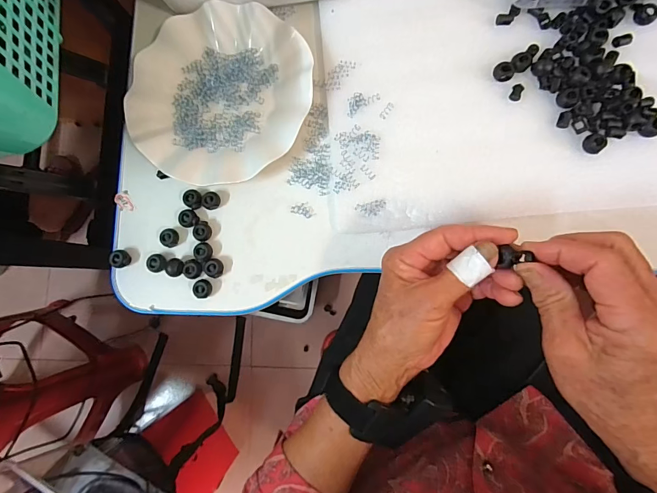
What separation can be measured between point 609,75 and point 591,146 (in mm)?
67

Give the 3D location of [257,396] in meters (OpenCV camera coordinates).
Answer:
(-0.189, 0.391, 0.998)

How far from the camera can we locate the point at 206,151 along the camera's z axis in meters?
0.359

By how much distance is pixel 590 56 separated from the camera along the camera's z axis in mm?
332

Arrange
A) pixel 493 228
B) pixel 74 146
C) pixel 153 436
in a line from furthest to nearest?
pixel 74 146 > pixel 153 436 > pixel 493 228

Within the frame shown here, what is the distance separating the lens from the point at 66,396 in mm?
789

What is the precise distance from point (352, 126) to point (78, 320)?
105.9cm

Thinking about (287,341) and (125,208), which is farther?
(287,341)

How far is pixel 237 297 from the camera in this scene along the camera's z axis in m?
0.356

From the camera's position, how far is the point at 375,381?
0.288 meters

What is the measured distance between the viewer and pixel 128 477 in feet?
2.202

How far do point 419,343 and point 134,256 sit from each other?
281 millimetres

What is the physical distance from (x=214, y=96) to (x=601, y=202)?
0.379m

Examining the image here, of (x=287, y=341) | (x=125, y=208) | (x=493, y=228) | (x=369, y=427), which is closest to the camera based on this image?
(x=493, y=228)

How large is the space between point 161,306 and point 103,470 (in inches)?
20.15

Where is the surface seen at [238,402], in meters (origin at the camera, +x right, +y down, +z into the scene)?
(-0.240, 0.405, 0.997)

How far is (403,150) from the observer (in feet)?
1.140

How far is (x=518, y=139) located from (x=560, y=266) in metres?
0.151

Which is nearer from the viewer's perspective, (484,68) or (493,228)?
(493,228)

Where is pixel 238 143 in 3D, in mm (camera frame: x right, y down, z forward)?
(-90, -103, 359)

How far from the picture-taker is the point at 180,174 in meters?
0.350

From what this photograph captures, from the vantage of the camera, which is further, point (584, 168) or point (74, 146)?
point (74, 146)

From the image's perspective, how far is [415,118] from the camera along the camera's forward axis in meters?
0.349
